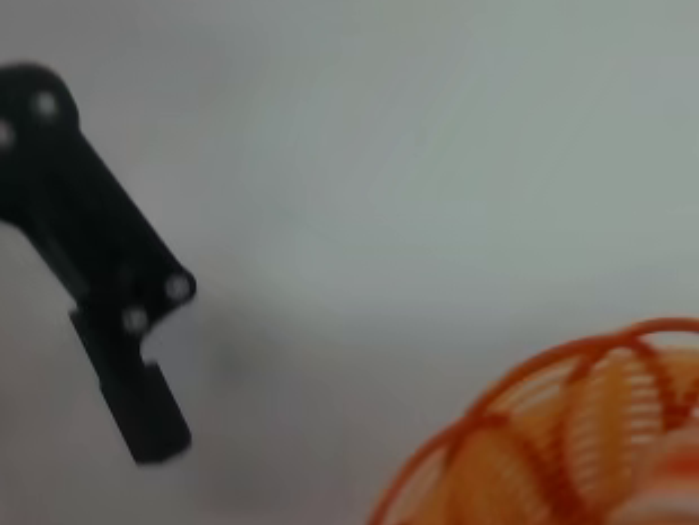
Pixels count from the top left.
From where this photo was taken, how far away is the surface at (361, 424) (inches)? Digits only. 12.8
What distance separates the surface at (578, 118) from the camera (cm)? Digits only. 37.1
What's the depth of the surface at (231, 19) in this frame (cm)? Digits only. 37.9
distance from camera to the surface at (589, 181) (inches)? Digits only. 14.2
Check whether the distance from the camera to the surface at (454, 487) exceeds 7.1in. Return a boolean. True
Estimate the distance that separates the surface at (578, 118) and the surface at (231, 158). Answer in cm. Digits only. 9.5
